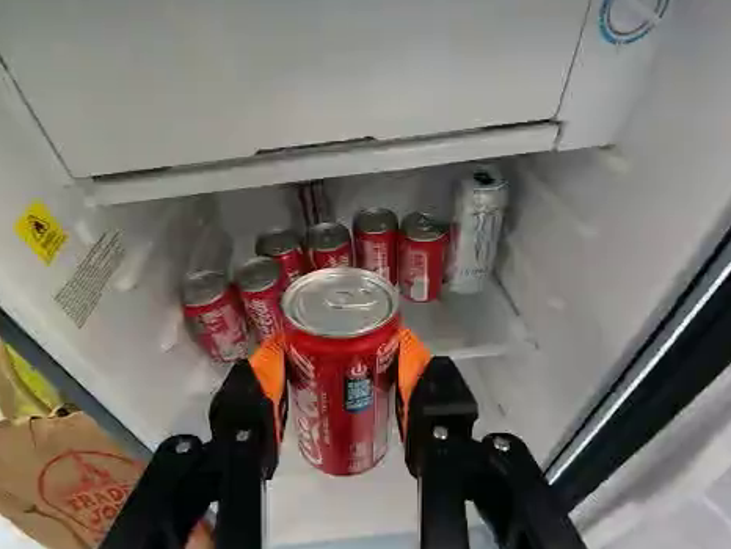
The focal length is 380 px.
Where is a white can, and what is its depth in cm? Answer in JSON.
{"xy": [477, 232], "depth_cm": 42.2}
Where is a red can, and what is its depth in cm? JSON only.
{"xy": [341, 416], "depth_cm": 17.9}
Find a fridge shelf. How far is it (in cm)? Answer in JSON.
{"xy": [465, 317], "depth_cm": 47.7}
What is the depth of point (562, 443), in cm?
40.1
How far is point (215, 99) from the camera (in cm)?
21.7
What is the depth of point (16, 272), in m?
0.209
